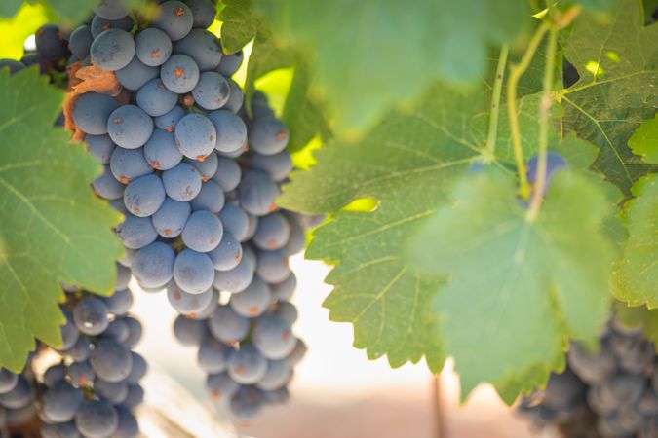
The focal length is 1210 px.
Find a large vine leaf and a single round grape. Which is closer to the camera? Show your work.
Large vine leaf: pixel (517, 274), depth ≈ 34.4 cm
Single round grape: pixel (154, 265), depth ≈ 42.8 cm
Depths: 34.4 < 42.8
Answer: large vine leaf
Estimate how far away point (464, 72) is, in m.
0.32
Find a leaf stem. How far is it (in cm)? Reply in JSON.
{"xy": [543, 125], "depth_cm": 34.5}
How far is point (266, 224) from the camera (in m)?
0.47
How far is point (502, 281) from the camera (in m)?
0.34
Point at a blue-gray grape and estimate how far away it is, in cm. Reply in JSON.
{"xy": [130, 127], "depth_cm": 41.4}
